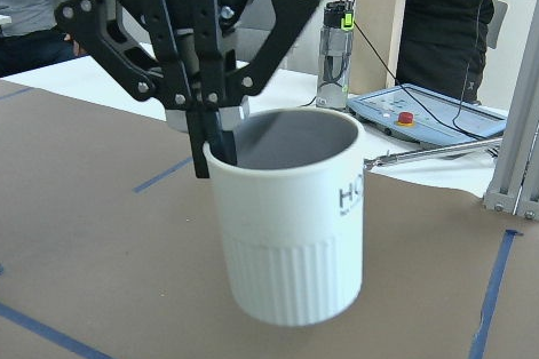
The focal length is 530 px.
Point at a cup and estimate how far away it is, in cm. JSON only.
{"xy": [290, 199], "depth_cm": 26.3}
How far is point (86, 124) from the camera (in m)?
0.793
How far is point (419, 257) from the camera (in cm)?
52.3
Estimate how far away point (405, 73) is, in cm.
147.4
